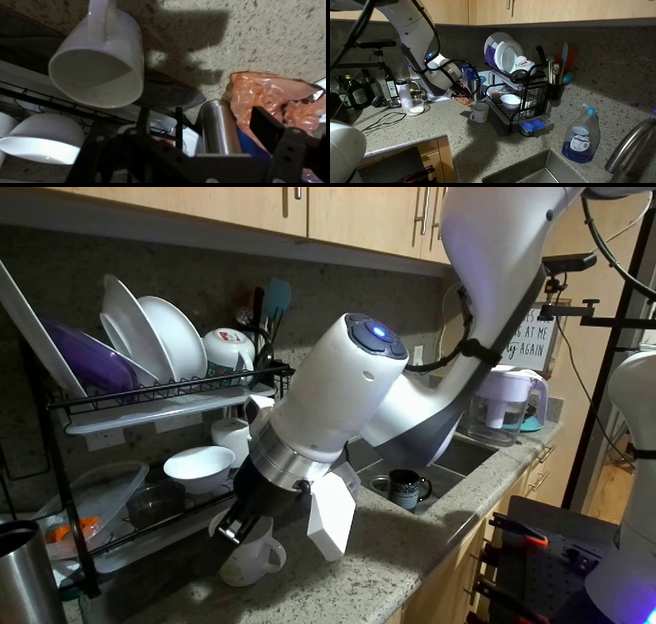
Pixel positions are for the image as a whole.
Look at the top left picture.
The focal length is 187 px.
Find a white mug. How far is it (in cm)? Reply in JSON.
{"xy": [114, 38], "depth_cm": 20.1}
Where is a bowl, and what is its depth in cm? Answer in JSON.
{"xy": [43, 137], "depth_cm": 30.0}
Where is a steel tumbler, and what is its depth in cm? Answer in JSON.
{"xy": [220, 124], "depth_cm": 38.7}
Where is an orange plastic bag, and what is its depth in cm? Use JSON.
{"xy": [269, 86], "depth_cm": 34.5}
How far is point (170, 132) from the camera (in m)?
0.428
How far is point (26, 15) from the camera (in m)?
0.258
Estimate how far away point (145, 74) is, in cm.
34.7
